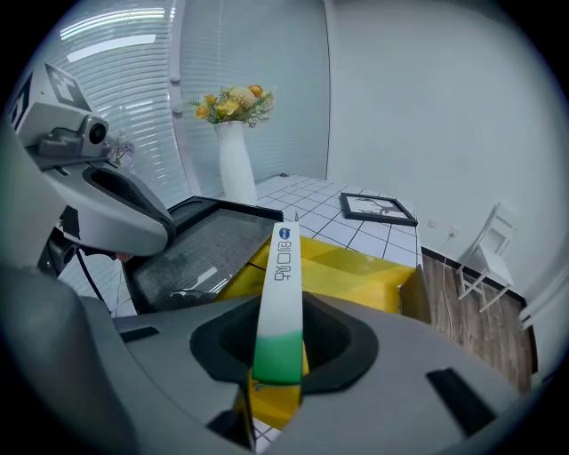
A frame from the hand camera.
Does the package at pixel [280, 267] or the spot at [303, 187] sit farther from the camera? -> spot at [303, 187]
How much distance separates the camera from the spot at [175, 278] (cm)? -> 12
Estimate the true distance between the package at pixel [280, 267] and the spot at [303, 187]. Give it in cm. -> 48
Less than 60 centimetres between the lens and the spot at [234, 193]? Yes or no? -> Yes.
